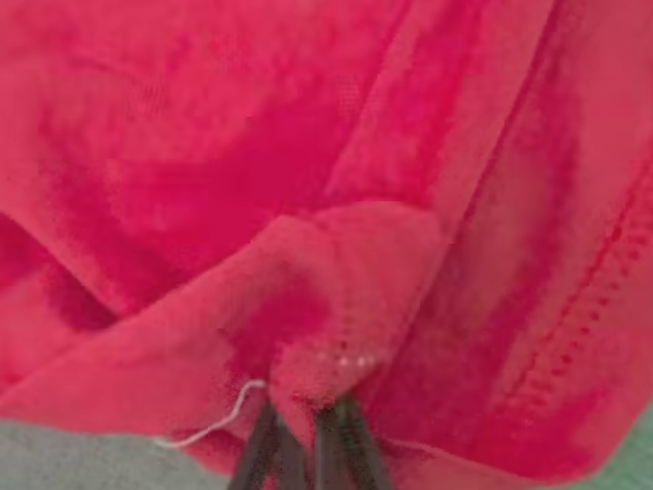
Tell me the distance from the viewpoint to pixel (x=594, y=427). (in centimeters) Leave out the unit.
9.5
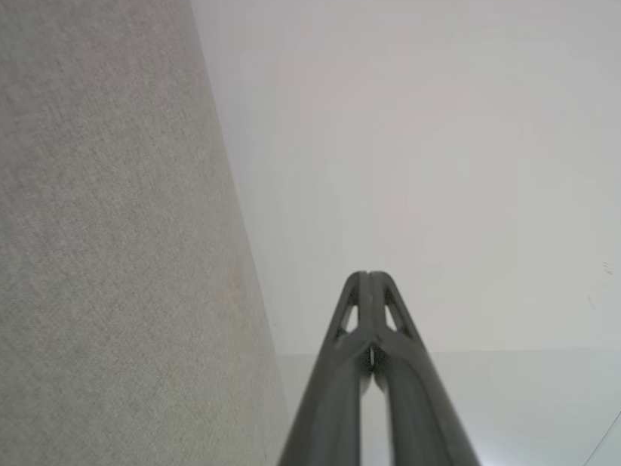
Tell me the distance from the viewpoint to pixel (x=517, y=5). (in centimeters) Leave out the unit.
39.1
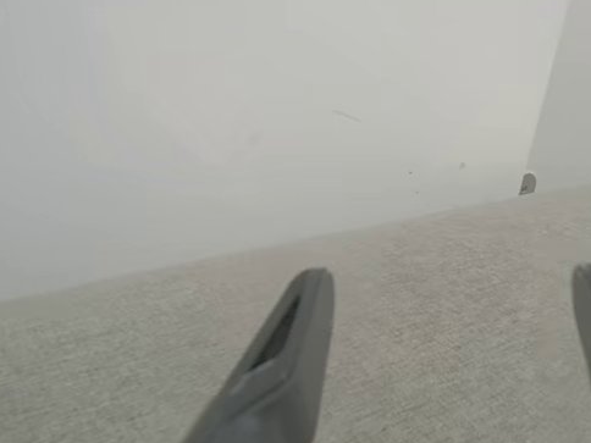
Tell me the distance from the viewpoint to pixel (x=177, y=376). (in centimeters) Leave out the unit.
25.0
